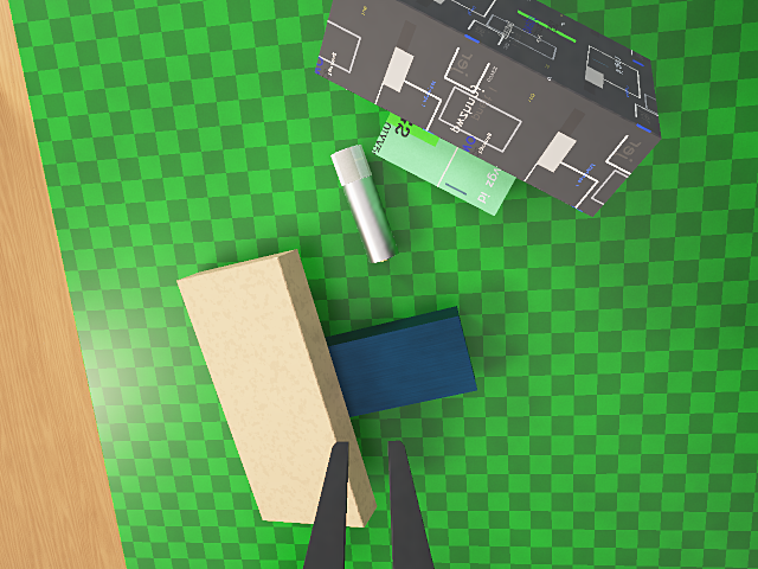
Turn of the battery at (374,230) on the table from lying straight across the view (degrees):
70
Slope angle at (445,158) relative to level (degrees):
0
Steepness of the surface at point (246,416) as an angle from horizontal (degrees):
19
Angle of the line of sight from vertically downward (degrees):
14
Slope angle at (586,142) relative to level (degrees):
32
